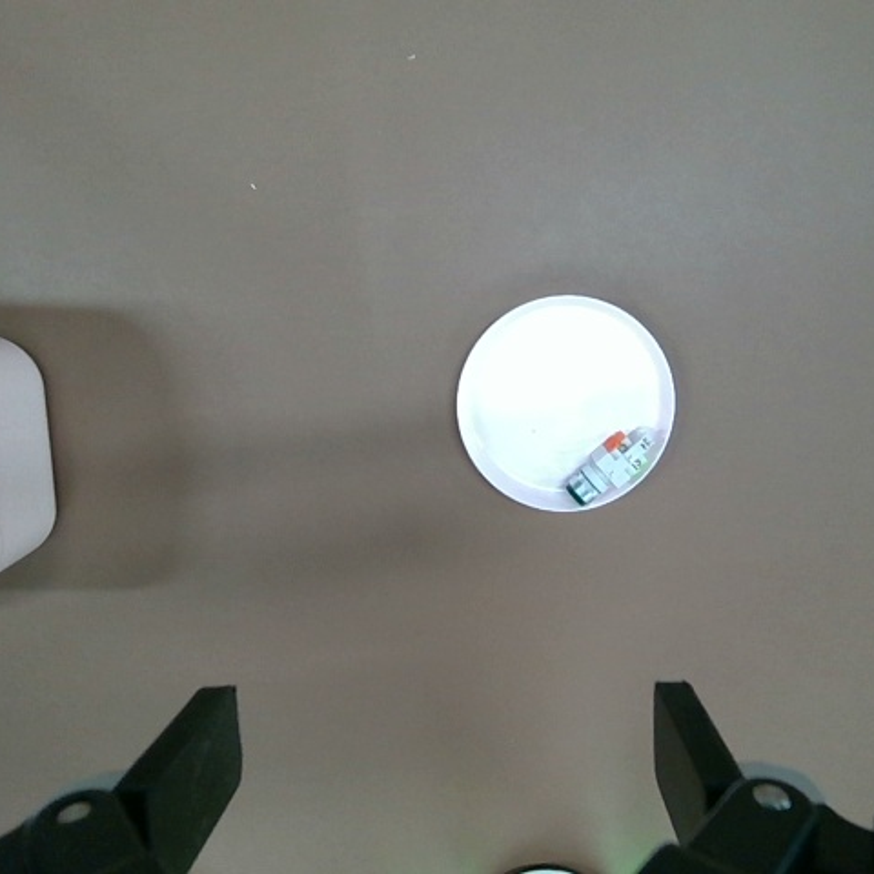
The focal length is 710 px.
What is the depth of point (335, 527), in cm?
63.7
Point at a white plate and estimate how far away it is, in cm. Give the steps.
Location: (528, 390)
Endpoints: (488, 481), (643, 327)
Span in pixels = sqrt((643 - 488)**2 + (481 - 327)**2) = 218 px
Real span ~ 18.6 cm
Depth = focal length * real span / span in pixels = 710 * 18.6 / 218 = 60.6 cm
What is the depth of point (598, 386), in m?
0.61
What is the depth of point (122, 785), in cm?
11.6
